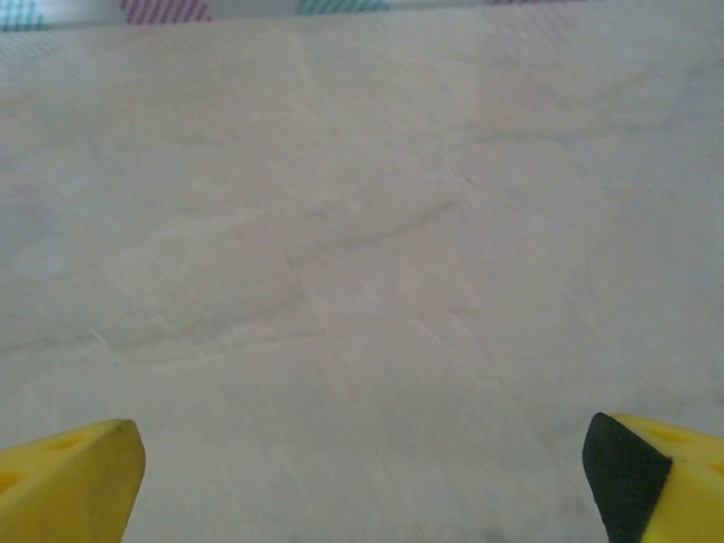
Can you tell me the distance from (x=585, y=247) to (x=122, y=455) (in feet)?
0.680

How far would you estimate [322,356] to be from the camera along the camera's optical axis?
19.0cm

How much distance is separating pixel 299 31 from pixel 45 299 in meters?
0.296

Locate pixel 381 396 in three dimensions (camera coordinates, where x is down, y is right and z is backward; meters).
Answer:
(0.049, 0.010, -0.177)

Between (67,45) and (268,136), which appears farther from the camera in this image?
(67,45)

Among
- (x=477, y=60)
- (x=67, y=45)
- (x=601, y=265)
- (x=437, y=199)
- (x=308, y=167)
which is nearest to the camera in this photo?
(x=601, y=265)

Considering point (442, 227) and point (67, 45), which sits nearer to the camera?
point (442, 227)

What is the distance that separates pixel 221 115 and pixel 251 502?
0.833ft

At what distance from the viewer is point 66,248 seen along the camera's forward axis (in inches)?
9.62

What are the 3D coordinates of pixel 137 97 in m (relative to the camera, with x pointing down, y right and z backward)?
(-0.134, -0.168, -0.338)

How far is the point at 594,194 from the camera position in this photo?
235 millimetres

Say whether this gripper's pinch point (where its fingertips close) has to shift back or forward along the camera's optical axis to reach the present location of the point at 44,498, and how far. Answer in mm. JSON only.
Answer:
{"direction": "back", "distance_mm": 26}

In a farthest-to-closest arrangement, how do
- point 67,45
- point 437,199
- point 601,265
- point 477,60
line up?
1. point 67,45
2. point 477,60
3. point 437,199
4. point 601,265

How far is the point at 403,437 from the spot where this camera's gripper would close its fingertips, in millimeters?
80

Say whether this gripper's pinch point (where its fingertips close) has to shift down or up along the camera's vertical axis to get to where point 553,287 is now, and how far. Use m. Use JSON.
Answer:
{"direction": "up", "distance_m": 0.028}

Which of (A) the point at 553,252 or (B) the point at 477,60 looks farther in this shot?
(B) the point at 477,60

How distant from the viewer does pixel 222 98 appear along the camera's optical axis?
326 mm

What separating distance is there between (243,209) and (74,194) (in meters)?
0.115

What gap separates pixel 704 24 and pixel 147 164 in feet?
1.362

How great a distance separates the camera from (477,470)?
0.516 feet

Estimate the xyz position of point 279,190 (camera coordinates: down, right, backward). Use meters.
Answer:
(-0.048, -0.044, -0.258)

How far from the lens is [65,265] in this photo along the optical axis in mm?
237

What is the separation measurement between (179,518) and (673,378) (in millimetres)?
192

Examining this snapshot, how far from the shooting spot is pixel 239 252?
231 mm

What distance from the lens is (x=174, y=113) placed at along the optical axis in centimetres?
32.0

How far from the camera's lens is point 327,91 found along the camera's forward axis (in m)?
0.320

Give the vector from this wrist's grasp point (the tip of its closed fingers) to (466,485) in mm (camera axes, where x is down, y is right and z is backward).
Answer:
(39, 37, -62)
